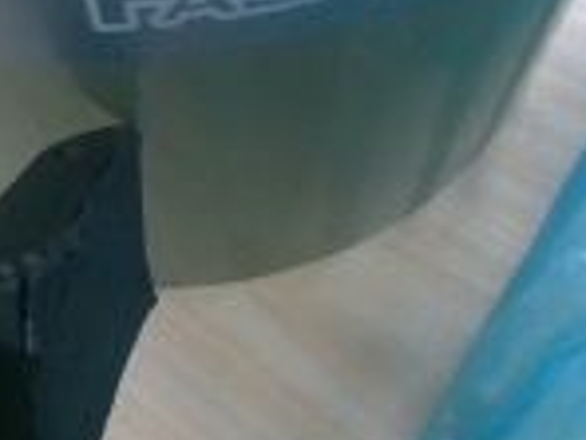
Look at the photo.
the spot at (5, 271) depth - 3 inches
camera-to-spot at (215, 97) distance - 3 inches
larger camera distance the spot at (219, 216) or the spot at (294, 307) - The spot at (294, 307)
